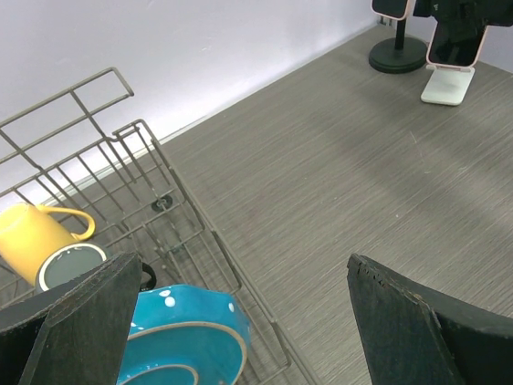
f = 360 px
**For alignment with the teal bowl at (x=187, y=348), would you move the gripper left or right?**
From what I can see, left.

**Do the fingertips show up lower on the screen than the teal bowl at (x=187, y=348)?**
Nope.

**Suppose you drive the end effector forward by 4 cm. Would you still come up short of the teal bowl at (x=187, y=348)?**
nope

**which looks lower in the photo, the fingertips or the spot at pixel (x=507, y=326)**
The spot at pixel (x=507, y=326) is lower in the photo.

